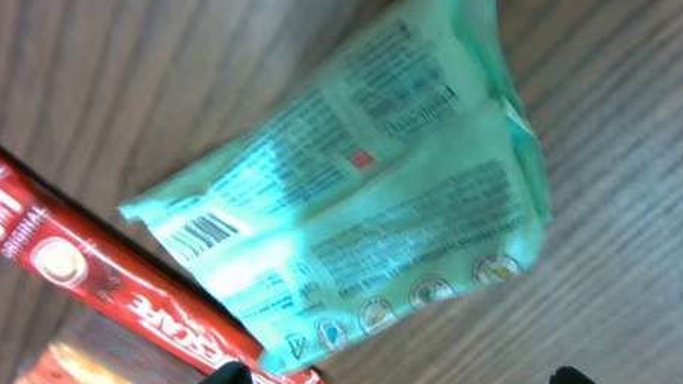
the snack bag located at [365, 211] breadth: 0.067 meters.
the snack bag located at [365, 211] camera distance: 0.132 meters.
